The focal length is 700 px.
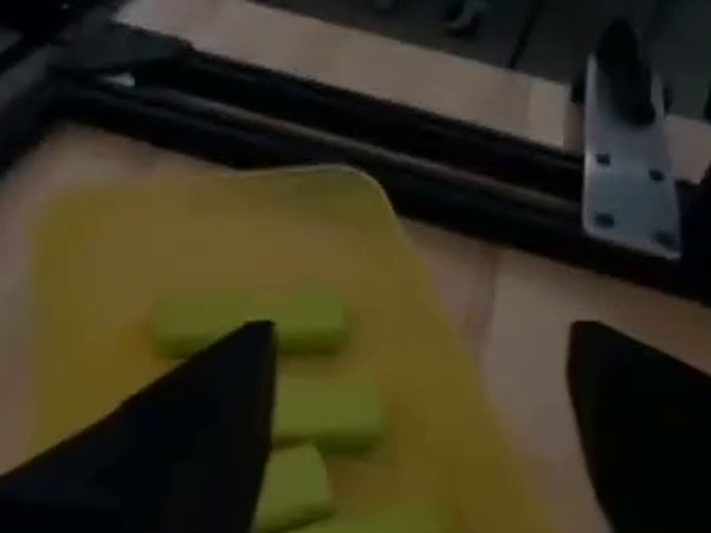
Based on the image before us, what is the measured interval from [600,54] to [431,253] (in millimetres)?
229

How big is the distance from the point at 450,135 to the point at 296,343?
166mm

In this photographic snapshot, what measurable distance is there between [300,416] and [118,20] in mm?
324

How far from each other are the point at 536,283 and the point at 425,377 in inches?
4.93

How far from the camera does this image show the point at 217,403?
7.8 cm

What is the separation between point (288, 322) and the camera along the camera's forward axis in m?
0.274

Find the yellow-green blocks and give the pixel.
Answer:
(283, 414)

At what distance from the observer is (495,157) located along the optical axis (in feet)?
1.235

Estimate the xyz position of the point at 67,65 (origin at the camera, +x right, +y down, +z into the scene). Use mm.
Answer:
(-157, -110, 375)

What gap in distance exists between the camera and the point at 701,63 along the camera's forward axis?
2390mm

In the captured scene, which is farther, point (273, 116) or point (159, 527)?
point (273, 116)

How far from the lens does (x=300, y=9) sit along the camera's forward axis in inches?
90.89

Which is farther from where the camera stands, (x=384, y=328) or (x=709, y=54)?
(x=709, y=54)

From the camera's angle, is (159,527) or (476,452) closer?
(159,527)

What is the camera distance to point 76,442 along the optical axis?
0.070 meters

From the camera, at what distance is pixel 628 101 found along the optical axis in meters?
0.423

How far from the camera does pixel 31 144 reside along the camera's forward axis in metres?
0.356

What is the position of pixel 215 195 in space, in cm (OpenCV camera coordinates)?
(-5.4, -2.7, 26.6)
